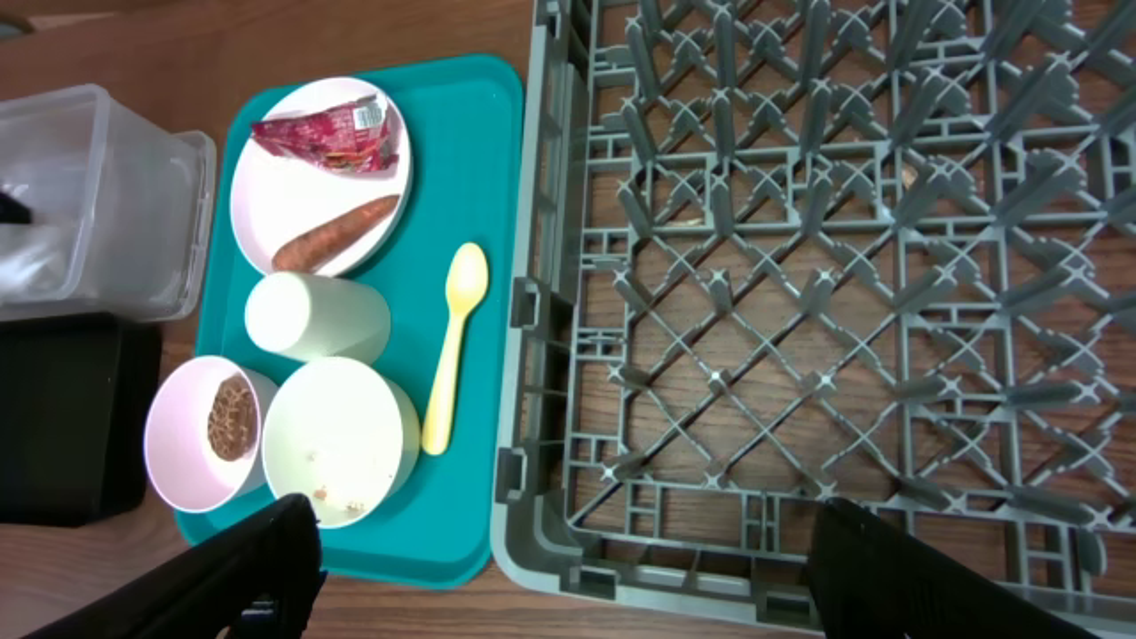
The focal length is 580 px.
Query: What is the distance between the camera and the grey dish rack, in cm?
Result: 35.3
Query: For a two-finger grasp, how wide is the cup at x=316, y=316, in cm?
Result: 6.0
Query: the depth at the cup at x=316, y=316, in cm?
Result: 39.2
